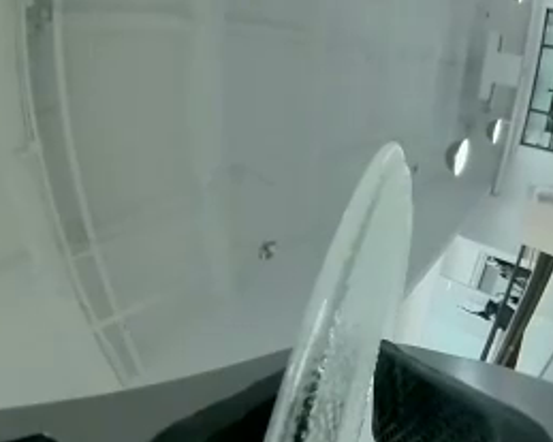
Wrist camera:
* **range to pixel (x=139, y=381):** 2.8 m
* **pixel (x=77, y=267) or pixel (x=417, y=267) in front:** Pixel (x=77, y=267)
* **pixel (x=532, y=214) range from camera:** 0.3 m
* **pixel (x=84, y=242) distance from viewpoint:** 2.1 m
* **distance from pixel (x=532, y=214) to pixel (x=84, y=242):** 2.4 m
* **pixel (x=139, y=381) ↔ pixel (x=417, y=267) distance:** 3.5 m
